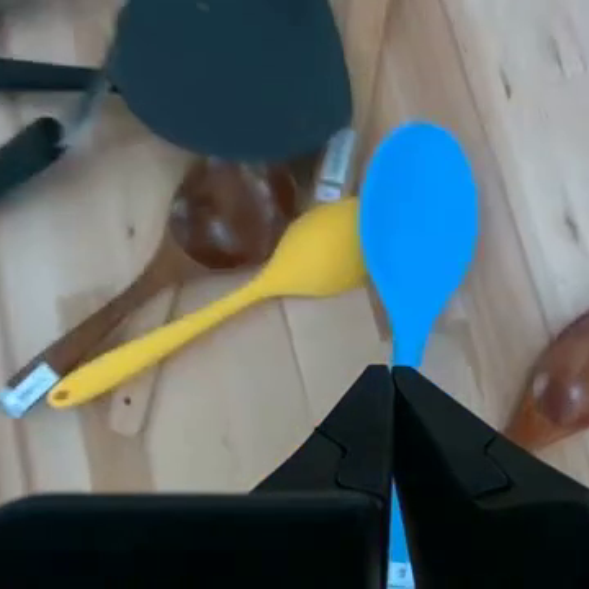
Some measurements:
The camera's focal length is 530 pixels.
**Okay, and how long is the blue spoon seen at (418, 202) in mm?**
106

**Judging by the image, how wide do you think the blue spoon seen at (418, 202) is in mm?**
52

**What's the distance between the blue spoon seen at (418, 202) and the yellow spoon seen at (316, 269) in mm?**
60

